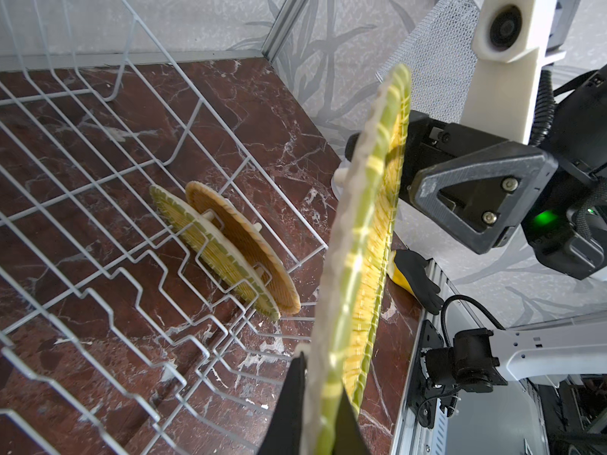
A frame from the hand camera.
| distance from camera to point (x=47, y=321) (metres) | 0.250 |
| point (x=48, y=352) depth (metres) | 0.242 |
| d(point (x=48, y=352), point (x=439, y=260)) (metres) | 0.819 |
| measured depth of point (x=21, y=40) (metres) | 0.332 |
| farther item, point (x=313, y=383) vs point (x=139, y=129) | point (x=139, y=129) |
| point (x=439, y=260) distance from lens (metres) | 0.752 |
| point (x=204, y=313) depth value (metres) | 0.331 |
